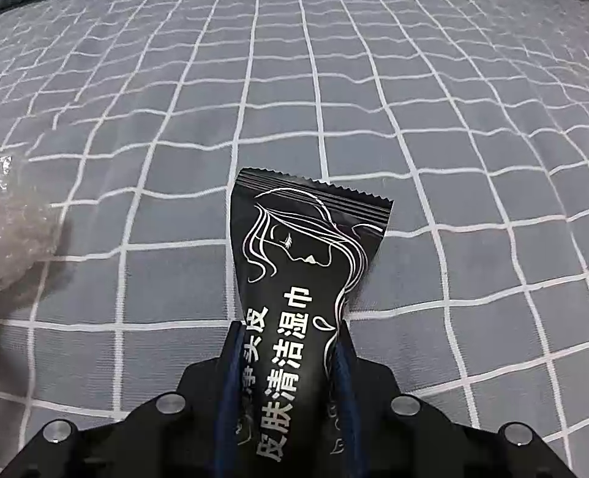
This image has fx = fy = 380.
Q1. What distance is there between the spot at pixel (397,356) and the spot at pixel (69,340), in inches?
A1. The distance is about 5.6 inches.

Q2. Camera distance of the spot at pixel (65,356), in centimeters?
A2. Estimated at 13.9 centimeters.

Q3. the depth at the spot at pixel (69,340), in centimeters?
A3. Roughly 14.3 centimeters from the viewpoint.

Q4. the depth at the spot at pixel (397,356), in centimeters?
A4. Somewhere near 14.5 centimeters.

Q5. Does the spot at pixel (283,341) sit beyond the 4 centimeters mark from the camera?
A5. Yes

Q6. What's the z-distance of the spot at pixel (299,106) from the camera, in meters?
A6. Its depth is about 0.237 meters.

